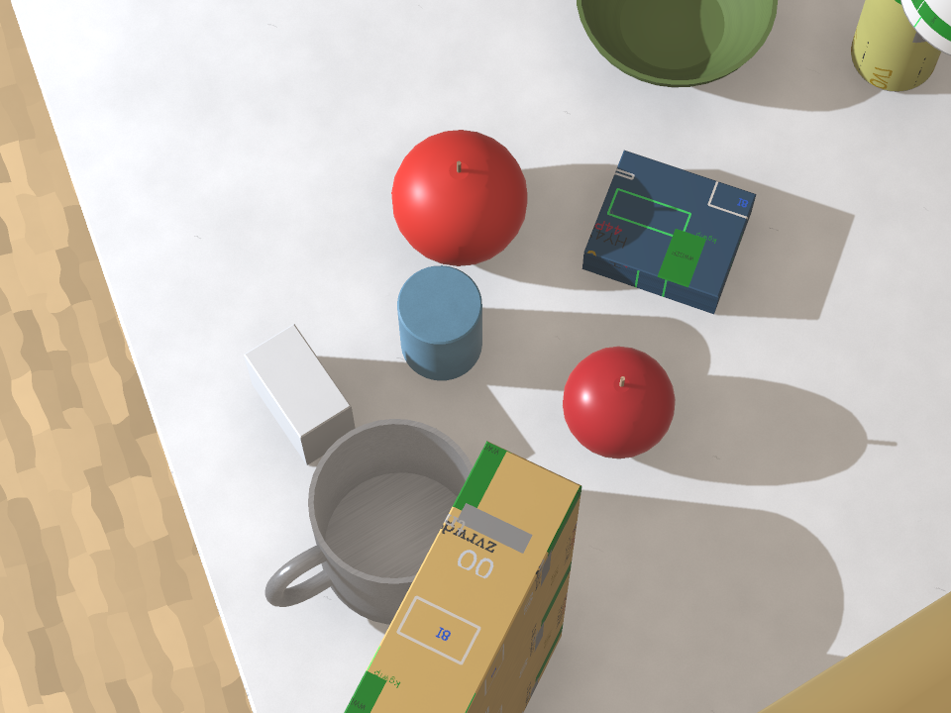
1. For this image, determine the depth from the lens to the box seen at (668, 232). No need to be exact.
1.3 m
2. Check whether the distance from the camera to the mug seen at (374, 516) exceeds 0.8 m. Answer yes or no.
yes
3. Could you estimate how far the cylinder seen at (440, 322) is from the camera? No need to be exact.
1.2 m
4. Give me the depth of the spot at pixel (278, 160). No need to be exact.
1.3 m
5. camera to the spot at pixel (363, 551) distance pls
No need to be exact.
1.2 m
